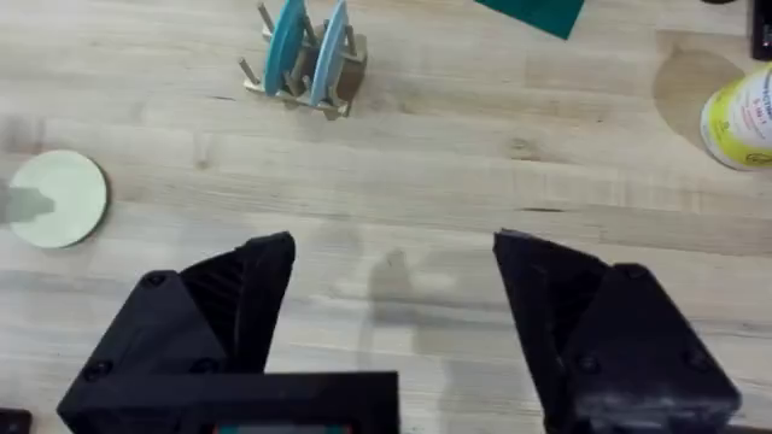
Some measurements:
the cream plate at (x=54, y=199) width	0.119 metres
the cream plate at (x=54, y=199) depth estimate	0.520 metres
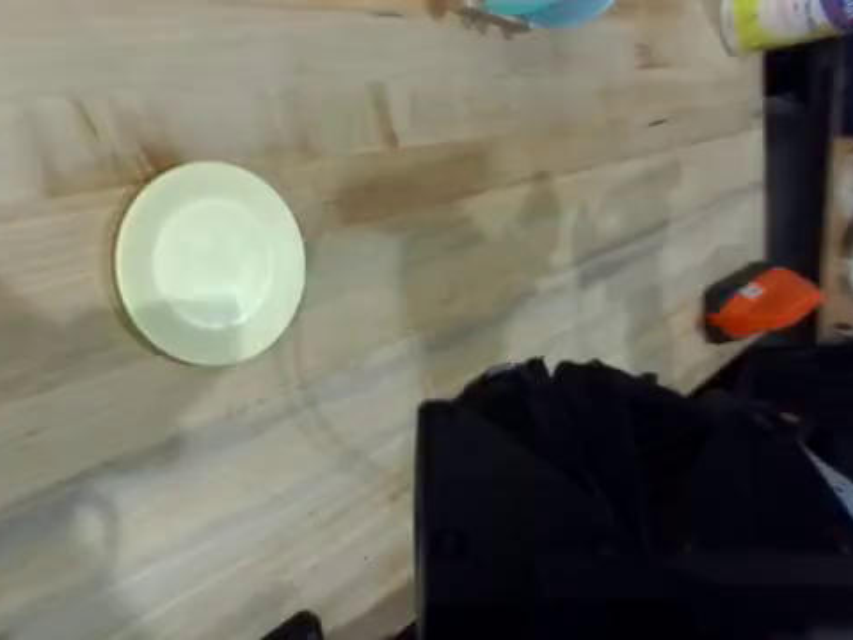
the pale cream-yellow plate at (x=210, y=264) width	0.114 metres
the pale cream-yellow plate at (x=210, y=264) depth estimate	0.370 metres
